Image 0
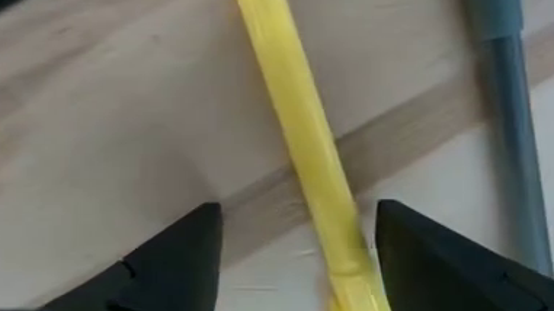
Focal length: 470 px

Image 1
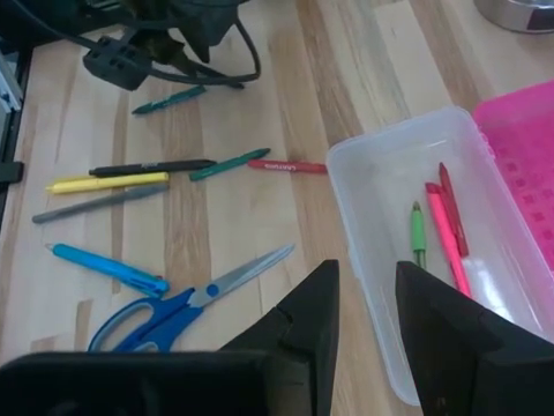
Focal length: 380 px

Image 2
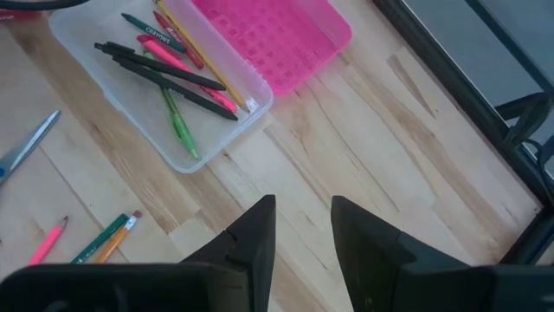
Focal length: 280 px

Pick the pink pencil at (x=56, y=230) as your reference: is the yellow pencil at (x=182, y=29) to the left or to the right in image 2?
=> right
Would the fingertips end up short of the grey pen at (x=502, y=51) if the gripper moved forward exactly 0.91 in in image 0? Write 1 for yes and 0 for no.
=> 0
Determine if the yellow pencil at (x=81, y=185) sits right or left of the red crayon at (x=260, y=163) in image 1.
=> left
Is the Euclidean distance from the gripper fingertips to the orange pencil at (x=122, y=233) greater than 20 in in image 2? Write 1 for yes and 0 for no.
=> 0
